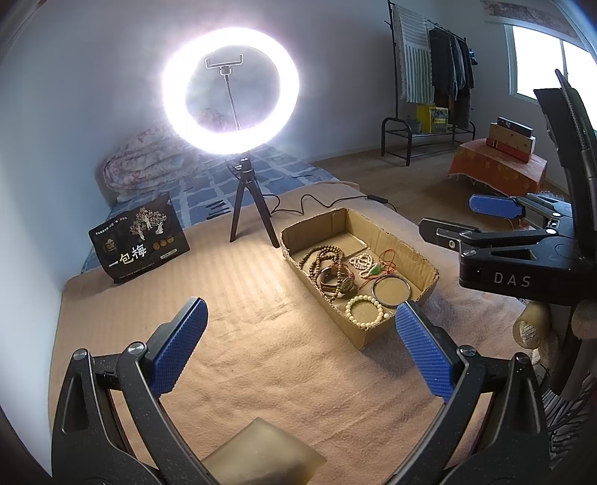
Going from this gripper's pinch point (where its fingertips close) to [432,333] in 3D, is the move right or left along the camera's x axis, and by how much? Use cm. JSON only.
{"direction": "right", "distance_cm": 5.3}

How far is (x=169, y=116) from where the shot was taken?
33.5 centimetres

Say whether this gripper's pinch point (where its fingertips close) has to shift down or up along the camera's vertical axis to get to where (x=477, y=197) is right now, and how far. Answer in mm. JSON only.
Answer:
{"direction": "up", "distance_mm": 71}

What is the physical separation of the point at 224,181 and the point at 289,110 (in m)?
0.60

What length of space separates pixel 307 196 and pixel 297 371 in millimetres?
507

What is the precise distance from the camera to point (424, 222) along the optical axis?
0.15 meters

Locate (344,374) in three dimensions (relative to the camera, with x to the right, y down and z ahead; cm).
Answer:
(6.0, 18.6, 26.4)

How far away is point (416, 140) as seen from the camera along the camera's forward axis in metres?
2.10

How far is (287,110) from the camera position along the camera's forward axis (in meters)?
0.41

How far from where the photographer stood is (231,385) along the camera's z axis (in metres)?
0.26

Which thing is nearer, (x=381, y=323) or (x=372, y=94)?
(x=381, y=323)

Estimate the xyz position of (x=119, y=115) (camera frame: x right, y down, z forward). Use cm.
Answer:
(-110.8, -73.6, 93.6)

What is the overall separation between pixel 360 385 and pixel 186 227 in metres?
0.62

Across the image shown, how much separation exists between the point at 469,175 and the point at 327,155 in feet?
4.03

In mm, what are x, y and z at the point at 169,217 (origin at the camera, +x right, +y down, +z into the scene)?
(-304, -41, 477)

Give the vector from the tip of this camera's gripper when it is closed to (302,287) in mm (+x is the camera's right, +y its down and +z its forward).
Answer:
(6, 58, 270)

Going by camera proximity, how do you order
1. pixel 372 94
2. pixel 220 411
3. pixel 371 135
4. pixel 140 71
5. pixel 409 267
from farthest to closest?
pixel 371 135 → pixel 372 94 → pixel 140 71 → pixel 409 267 → pixel 220 411

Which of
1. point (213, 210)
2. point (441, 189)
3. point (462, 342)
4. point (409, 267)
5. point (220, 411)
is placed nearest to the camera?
point (220, 411)

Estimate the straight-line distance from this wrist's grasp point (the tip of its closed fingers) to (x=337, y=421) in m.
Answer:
0.21

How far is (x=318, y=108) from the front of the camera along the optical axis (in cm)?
170.7

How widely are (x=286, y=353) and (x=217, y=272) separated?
0.776 ft

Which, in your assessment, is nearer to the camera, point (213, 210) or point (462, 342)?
point (462, 342)

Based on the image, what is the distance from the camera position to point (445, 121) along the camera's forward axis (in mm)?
1763

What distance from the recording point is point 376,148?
2.13 meters

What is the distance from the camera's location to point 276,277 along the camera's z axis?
42.9 cm

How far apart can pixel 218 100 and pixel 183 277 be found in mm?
370
